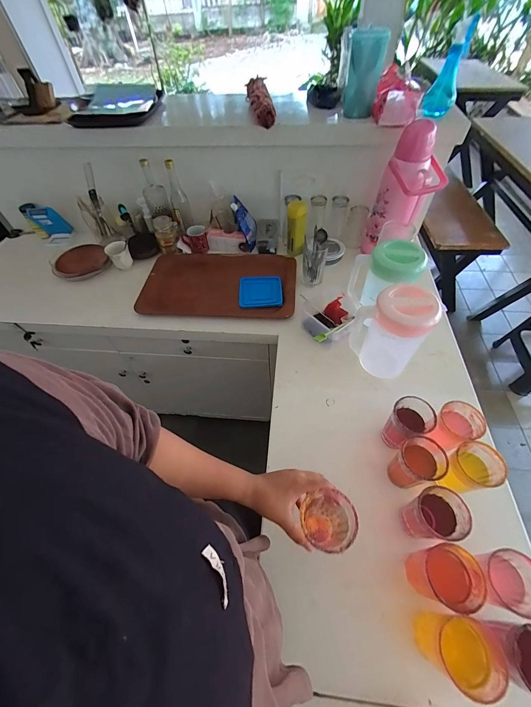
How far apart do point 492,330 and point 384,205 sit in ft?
4.56

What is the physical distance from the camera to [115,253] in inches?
39.34

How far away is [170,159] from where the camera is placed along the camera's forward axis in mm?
953

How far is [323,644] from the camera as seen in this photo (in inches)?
18.70

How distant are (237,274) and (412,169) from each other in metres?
0.60

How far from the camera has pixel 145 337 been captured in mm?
936

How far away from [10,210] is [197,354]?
944 mm

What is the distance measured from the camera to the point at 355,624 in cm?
48.5

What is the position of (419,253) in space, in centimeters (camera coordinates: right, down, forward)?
(36.5, -23.7, 67.6)

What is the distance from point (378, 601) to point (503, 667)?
17.0 cm

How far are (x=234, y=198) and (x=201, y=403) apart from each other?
891 millimetres

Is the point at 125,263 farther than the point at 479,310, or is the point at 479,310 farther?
the point at 479,310

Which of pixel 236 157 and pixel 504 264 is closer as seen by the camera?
pixel 236 157

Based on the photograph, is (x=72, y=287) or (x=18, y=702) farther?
(x=72, y=287)

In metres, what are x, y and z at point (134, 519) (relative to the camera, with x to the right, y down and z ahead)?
(-0.085, 0.108, 0.186)

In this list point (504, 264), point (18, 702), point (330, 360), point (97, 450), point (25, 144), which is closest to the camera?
point (18, 702)

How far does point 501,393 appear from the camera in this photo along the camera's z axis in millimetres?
1475

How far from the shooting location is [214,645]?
17.6 cm

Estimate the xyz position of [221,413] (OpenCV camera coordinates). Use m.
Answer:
(-0.221, 0.302, 1.425)

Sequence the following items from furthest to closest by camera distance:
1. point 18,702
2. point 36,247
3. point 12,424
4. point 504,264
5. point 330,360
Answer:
point 504,264
point 36,247
point 330,360
point 12,424
point 18,702

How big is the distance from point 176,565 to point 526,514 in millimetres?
1592

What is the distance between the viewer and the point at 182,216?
109.9 centimetres

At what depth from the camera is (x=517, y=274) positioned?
6.893ft
